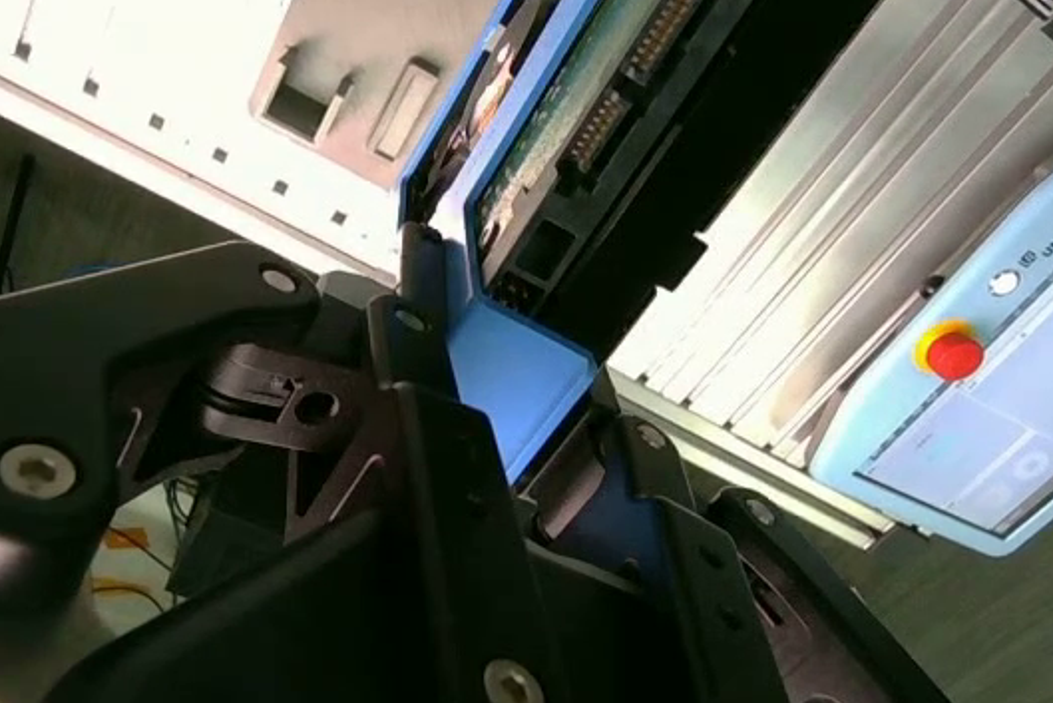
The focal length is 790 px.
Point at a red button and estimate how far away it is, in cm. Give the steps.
Position in the image: (954, 353)
Opposite edges: (934, 342), (977, 372)
Span in the image = √((977 - 934)² + (372 - 342)²) = 52 px
Real span ≈ 3.1 cm
Distance from the camera = focal length · real span / span in the image = 790 · 3.1 / 52 = 47.1 cm
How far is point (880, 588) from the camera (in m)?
1.834
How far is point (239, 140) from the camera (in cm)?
46.8
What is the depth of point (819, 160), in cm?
47.6
